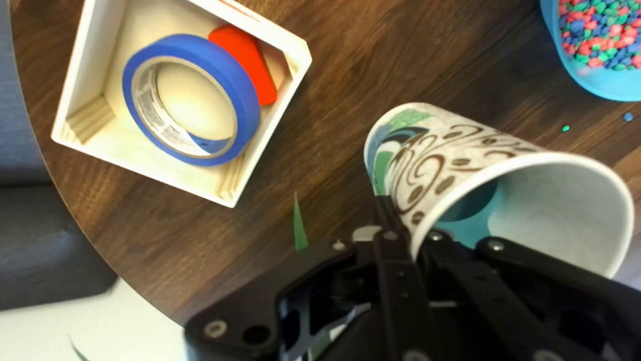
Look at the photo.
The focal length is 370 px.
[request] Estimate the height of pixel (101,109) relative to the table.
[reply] 16 millimetres
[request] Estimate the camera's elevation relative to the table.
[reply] 308 millimetres
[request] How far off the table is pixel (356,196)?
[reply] 0 millimetres
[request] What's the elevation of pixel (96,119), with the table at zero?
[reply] 30 millimetres
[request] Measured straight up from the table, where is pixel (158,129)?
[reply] 26 millimetres
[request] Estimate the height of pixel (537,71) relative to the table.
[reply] 0 millimetres
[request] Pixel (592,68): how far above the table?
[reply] 37 millimetres
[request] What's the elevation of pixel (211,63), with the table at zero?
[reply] 59 millimetres
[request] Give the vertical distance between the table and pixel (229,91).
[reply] 60 millimetres
